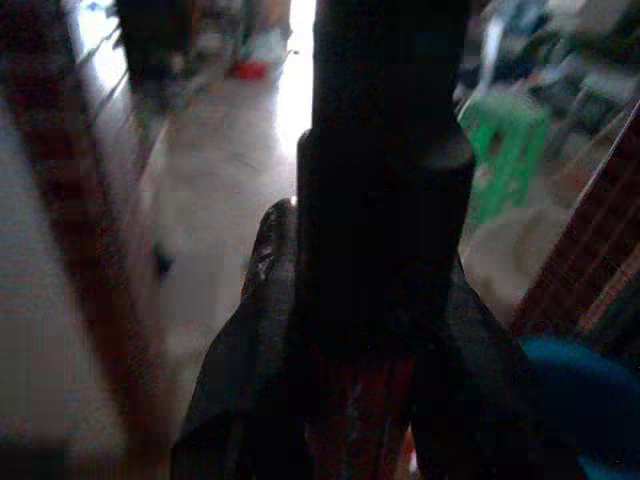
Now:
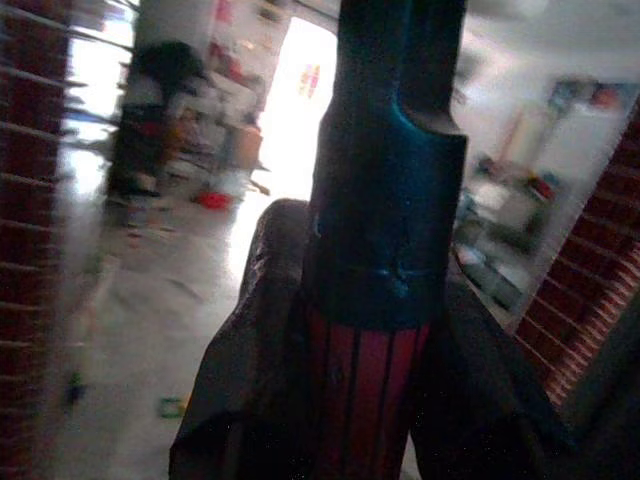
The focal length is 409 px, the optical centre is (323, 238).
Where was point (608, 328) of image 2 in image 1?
out of view
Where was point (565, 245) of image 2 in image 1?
out of view
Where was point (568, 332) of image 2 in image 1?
out of view
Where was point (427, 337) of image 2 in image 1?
on the gripper
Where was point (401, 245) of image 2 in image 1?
on the gripper
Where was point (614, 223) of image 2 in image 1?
out of view
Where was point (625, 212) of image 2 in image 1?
out of view
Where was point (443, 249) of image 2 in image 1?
on the gripper
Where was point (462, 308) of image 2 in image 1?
on the gripper
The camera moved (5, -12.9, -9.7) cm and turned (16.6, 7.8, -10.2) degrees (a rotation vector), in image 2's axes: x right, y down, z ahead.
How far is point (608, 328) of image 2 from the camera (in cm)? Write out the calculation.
In image 1: out of view, so can't triangulate
Depth ≈ 72.8 cm
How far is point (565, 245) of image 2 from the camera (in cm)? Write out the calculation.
In image 1: out of view, so can't triangulate
Depth ≈ 84.3 cm
